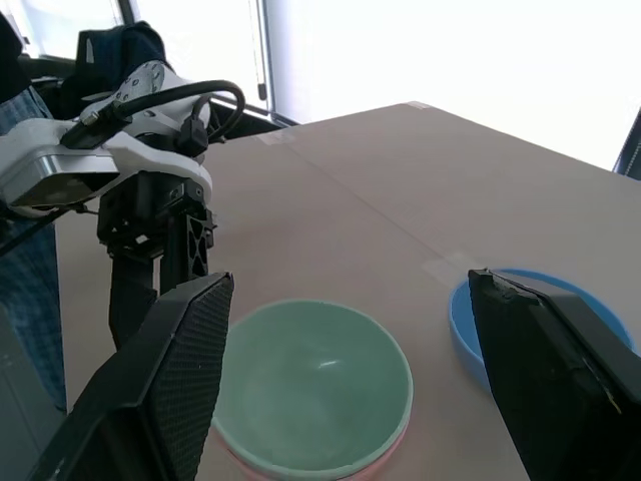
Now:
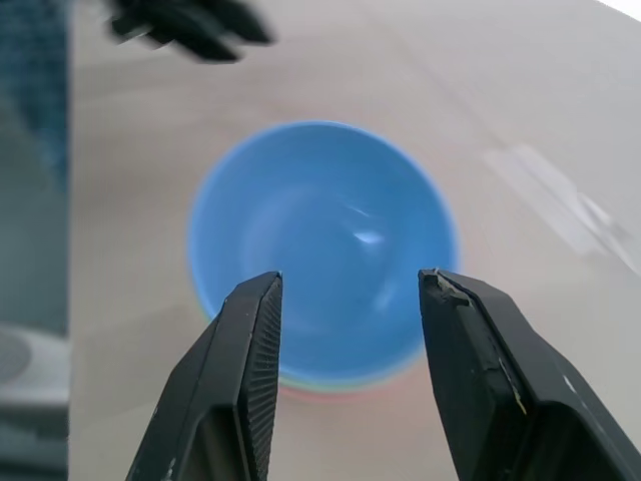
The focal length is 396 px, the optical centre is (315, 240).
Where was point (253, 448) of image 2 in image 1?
on the gripper
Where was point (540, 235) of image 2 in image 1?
hidden
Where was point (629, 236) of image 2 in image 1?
hidden
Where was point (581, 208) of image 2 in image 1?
hidden
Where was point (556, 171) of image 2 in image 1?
hidden
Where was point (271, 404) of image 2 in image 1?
on the gripper
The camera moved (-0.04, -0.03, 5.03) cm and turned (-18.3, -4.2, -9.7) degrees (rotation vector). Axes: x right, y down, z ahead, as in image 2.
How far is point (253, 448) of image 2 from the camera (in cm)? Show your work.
Match in image 1: it moves with the camera, so can't triangulate
Depth by eye ≈ 6.6 cm
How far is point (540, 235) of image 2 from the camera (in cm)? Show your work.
Match in image 1: hidden, so can't triangulate
Depth by eye ≈ 31.1 cm
